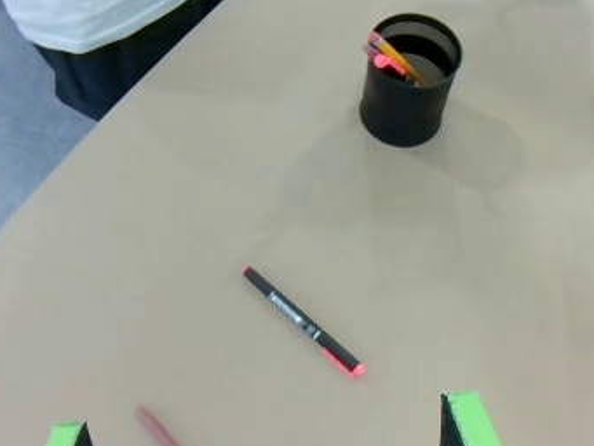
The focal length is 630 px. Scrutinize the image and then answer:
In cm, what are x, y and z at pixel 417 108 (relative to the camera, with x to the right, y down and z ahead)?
(10.7, -10.1, 55.2)

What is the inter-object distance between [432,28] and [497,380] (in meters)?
0.315

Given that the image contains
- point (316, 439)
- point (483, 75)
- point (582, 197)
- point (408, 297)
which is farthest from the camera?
point (483, 75)

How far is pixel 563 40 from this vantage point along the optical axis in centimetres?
66.3

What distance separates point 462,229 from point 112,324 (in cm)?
32.7

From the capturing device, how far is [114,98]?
0.925 meters

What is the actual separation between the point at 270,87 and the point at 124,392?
330 mm

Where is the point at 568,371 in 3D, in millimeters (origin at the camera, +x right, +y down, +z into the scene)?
(241, 129, 515)

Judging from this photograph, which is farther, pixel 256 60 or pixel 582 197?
pixel 256 60

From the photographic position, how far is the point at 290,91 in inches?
24.88

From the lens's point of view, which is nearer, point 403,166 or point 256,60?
point 403,166

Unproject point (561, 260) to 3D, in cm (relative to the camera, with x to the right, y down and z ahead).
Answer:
(24.7, 3.3, 55.7)

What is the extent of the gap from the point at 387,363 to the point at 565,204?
0.237m

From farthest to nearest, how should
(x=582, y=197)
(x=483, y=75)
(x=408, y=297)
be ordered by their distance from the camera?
(x=483, y=75) → (x=582, y=197) → (x=408, y=297)

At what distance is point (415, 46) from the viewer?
1.856 feet

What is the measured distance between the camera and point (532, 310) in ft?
1.763

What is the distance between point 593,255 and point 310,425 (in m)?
0.308

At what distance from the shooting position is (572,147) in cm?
60.6

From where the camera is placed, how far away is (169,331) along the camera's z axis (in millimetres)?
533

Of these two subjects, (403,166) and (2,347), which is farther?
(403,166)

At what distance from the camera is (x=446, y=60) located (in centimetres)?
54.8

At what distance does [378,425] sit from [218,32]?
0.436 m

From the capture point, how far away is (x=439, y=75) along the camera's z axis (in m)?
0.567
